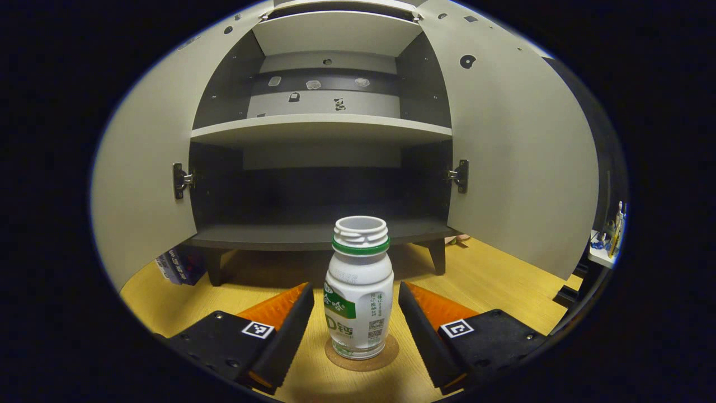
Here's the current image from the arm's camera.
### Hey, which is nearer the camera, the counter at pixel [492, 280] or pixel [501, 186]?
Pixel [501, 186].

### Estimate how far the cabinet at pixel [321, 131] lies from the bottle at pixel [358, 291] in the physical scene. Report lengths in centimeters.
30.1 cm.

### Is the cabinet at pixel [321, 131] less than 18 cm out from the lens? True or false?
False.

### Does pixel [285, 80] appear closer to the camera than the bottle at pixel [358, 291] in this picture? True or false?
False.

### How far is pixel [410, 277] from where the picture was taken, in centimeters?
33.9 cm.

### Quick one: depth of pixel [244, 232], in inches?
11.1 in.

